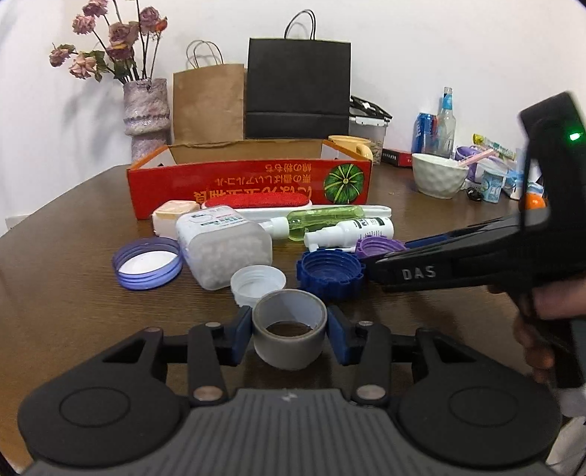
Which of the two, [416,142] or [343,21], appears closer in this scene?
[343,21]

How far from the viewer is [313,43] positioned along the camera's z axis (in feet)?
1.803

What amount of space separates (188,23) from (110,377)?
2.820ft

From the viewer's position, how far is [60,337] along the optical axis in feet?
0.468

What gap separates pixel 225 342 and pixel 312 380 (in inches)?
2.65

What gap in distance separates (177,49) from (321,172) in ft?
2.067

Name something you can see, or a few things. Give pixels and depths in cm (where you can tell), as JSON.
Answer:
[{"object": "white cap", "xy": [257, 283], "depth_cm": 20.2}, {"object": "grey tape roll", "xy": [289, 327], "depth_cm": 16.8}, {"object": "dark blue cap", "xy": [330, 274]}, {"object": "purple cap", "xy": [379, 246]}, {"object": "frosted pill jar", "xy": [225, 249], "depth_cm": 20.7}, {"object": "clear violet lid", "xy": [147, 263]}]

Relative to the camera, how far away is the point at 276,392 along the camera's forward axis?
0.196 feet

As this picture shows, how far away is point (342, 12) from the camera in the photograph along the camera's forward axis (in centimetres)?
58.7

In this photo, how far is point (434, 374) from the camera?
6.2 cm

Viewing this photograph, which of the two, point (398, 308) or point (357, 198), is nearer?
point (398, 308)

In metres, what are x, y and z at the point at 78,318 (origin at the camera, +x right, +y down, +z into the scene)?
(-0.167, 0.062, 0.163)

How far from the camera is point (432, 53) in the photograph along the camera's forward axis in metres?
0.640

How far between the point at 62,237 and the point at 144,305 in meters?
0.228

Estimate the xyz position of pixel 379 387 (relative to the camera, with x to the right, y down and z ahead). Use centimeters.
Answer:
(2.2, 3.8, 6.2)

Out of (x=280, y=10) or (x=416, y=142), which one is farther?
(x=416, y=142)

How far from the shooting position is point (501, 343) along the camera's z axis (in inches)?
6.08

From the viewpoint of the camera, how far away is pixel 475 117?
28.60 inches
